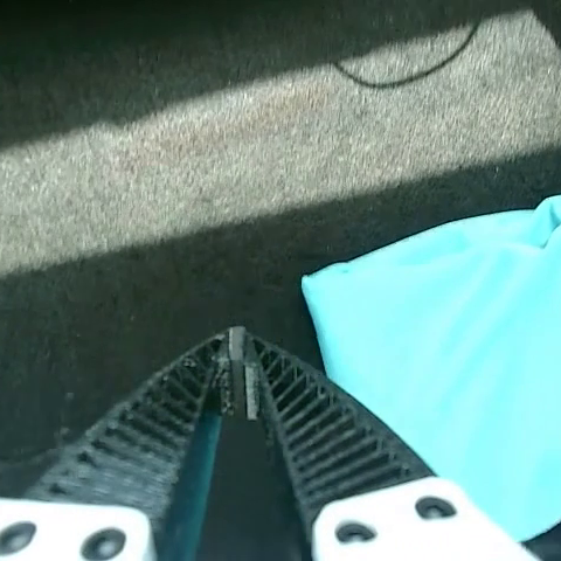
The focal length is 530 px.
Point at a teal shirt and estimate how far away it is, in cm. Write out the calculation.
Position in the image: (505, 338)
Endpoints: (470, 218), (559, 520)
Apparent size = √((559 - 470)² + (520 - 218)²) = 315 px
Actual size ≈ 15.4 cm
Depth = focal length × actual size / apparent size = 530 × 15.4 / 315 = 25.9 cm
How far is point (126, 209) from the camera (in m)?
0.247
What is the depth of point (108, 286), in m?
0.246
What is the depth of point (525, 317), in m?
0.259
